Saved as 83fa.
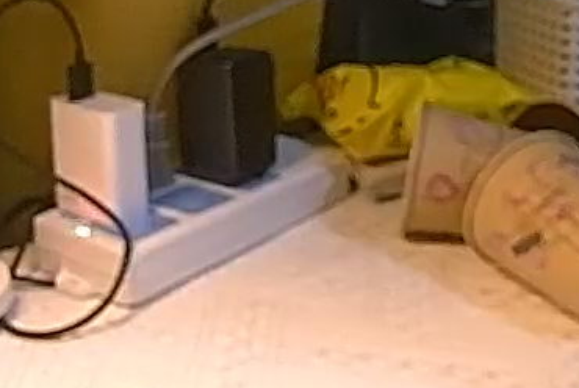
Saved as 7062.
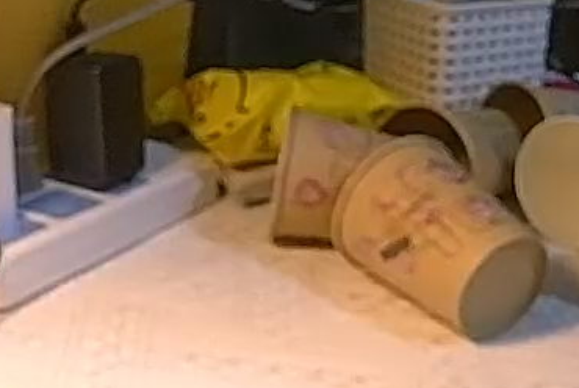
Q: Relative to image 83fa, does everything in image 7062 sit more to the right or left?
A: left
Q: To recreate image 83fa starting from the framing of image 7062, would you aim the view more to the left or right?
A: left
